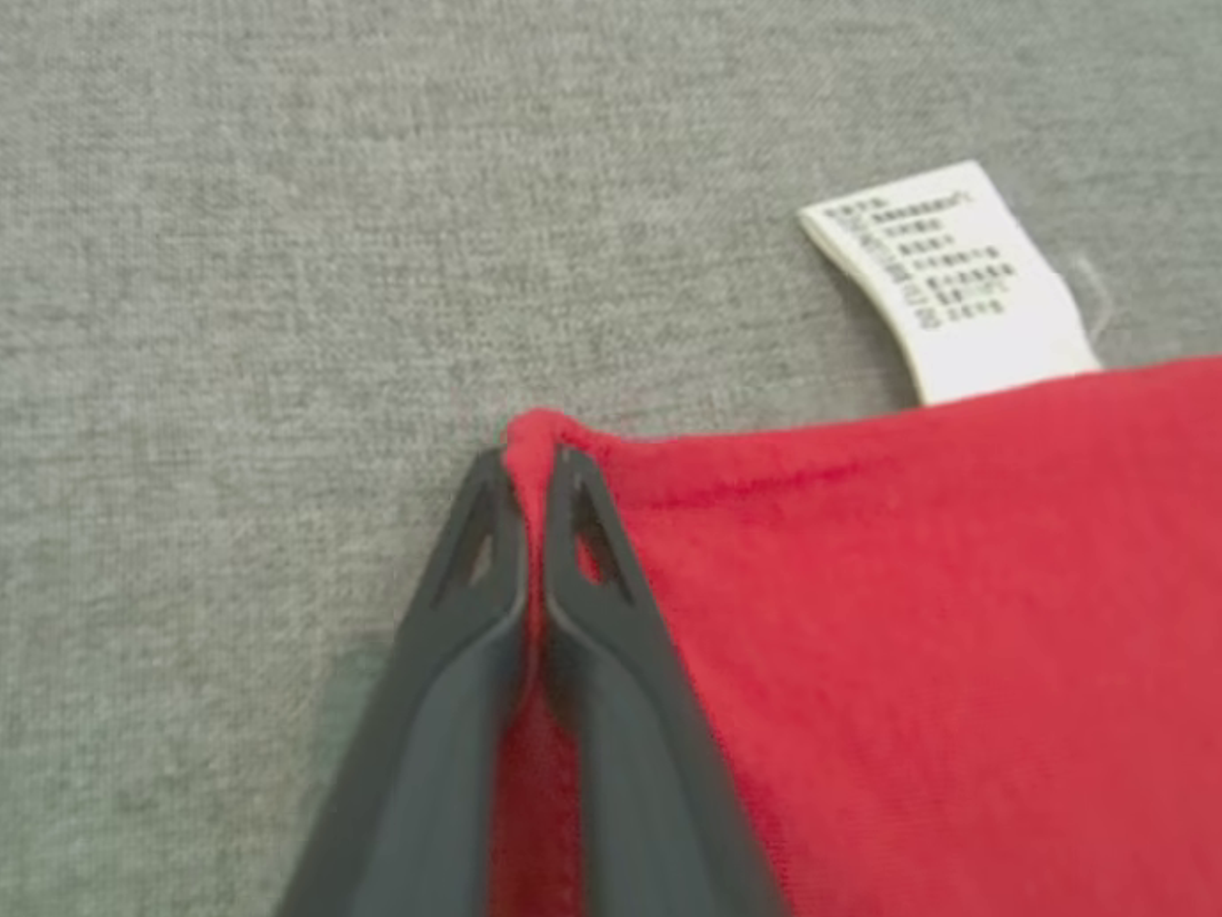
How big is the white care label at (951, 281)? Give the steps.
Real size ≈ 3.0 cm
Endpoints: (886, 185), (1021, 383)
Size in pixels = sqrt((1021 - 886)^2 + (383 - 185)^2) = 240 px
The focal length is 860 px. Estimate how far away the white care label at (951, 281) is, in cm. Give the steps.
Distance from the camera = focal length * real size / size in pixels = 860 * 3.0 / 240 = 10.8 cm
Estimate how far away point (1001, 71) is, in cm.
11.9
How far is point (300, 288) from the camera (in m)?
0.097
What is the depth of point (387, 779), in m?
0.063
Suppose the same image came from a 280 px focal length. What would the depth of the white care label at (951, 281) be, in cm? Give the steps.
Distance from the camera = focal length * real size / size in pixels = 280 * 3.0 / 240 = 3.5 cm
